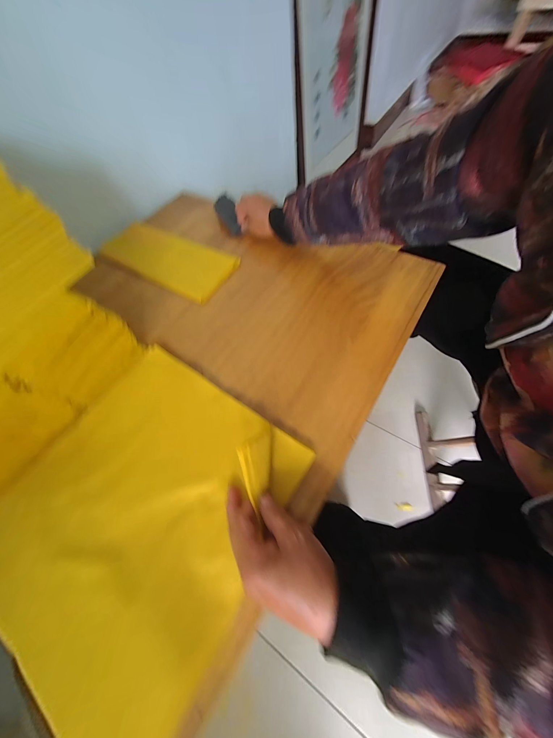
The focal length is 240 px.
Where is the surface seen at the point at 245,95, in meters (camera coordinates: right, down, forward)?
(-0.128, -1.127, 0.979)

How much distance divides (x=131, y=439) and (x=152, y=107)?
0.873 meters

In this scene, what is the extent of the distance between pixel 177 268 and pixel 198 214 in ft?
0.634

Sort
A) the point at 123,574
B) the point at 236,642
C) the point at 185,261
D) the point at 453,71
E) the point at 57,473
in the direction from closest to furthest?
the point at 236,642
the point at 123,574
the point at 57,473
the point at 185,261
the point at 453,71

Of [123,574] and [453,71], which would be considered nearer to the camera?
[123,574]

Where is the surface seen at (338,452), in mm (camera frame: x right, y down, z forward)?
(76, 102, 290)

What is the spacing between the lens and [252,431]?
29.7 centimetres

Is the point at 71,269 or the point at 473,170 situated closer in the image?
the point at 473,170

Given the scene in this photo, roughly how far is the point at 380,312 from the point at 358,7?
157.2 cm

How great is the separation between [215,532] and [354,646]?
0.486ft

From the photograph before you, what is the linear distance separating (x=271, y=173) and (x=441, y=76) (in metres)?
1.577

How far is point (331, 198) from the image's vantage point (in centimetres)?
33.9

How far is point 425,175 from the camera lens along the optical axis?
0.225 meters

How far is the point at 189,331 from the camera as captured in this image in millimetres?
405

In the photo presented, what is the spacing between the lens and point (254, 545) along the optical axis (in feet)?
0.678

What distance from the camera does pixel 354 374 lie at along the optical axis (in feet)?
1.090

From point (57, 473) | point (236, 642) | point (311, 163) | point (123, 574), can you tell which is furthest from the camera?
point (311, 163)

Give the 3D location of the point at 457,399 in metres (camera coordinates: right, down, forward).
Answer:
(0.547, 0.093, 0.715)

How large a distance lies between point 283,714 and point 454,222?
1.175 meters

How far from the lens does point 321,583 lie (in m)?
0.182

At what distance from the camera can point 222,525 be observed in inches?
10.02

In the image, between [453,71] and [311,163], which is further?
[453,71]

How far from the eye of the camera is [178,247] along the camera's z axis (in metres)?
0.494
